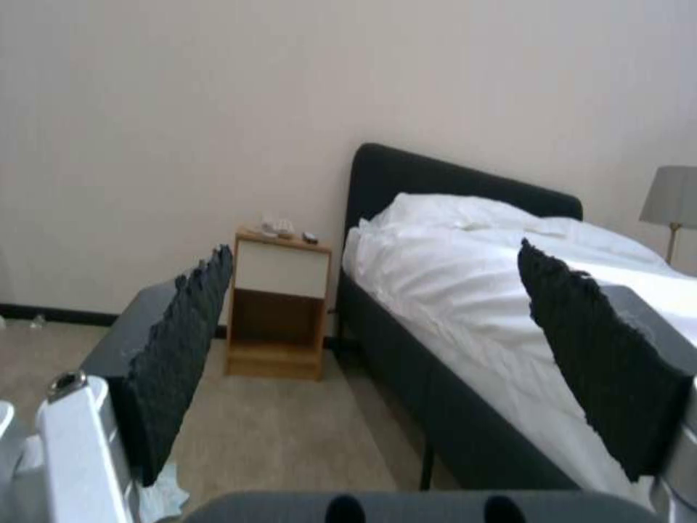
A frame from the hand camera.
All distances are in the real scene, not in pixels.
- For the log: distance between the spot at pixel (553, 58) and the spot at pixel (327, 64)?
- About 1310 millimeters.
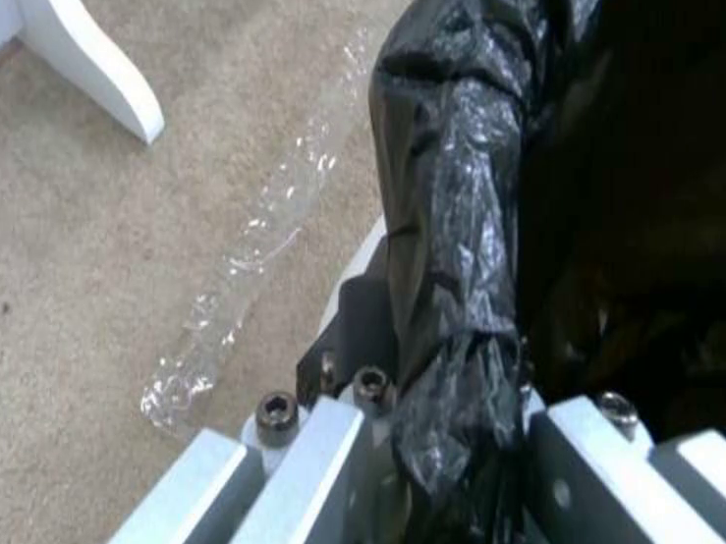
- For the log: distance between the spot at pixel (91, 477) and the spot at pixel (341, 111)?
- About 357 millimeters.
